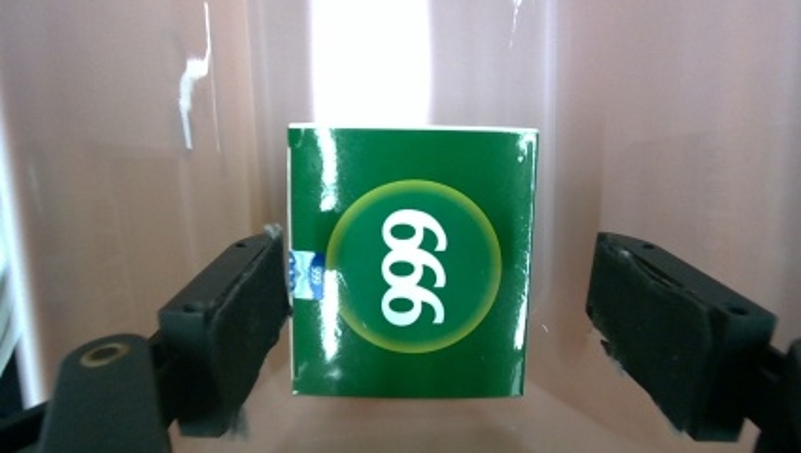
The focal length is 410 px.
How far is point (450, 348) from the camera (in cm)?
12.8
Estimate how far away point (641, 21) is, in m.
0.189
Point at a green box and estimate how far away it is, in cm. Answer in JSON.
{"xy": [412, 197], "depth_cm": 12.1}
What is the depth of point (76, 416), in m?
0.049
